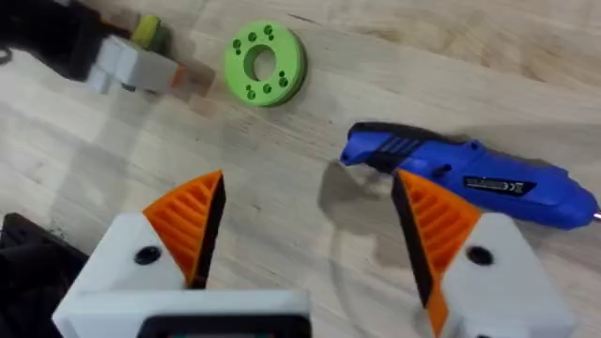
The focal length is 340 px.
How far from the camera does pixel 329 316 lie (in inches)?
14.46

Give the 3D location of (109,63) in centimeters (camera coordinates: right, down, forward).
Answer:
(-18.1, -9.3, 31.9)

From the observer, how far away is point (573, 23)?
28.9cm

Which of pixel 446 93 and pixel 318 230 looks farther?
pixel 318 230

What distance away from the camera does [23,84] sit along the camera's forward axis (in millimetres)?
505

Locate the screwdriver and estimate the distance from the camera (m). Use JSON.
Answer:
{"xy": [470, 174], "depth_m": 0.284}

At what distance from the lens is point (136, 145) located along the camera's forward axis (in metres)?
0.44

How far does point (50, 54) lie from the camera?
31.7 centimetres

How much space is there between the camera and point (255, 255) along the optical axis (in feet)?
1.29

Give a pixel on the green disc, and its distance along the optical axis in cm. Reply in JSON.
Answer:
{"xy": [265, 64], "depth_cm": 37.7}

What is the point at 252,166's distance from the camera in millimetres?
390

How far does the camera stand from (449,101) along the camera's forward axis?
32.2 centimetres

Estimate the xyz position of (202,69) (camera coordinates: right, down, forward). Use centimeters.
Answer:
(-12.1, -11.1, 40.6)

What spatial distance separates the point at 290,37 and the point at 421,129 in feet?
0.52

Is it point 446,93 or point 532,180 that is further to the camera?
point 446,93

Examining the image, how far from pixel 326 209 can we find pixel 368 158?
3.24 inches

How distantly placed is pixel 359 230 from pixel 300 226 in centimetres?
6.5

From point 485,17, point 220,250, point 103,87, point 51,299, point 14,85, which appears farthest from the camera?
point 14,85

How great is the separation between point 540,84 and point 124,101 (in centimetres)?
46.3
